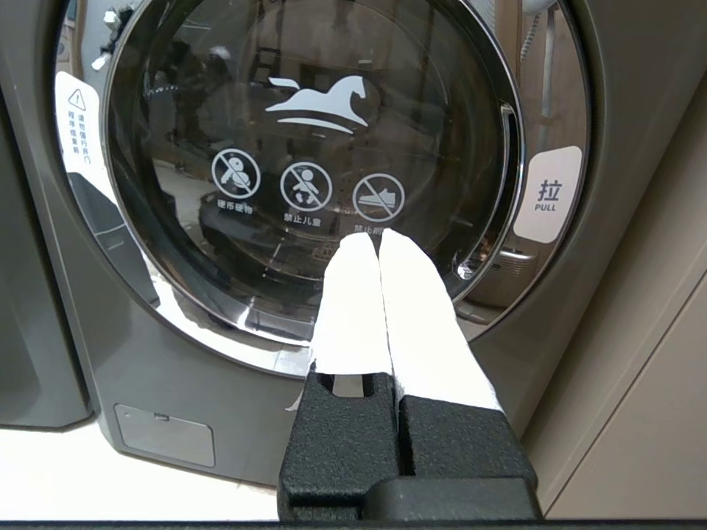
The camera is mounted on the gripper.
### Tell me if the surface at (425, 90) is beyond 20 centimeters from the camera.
Yes

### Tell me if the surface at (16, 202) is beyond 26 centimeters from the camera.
Yes

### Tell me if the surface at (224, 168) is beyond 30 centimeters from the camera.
Yes

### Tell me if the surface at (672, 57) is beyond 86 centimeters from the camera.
No

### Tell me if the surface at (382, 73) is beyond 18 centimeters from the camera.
Yes

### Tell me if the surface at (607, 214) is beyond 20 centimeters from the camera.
Yes

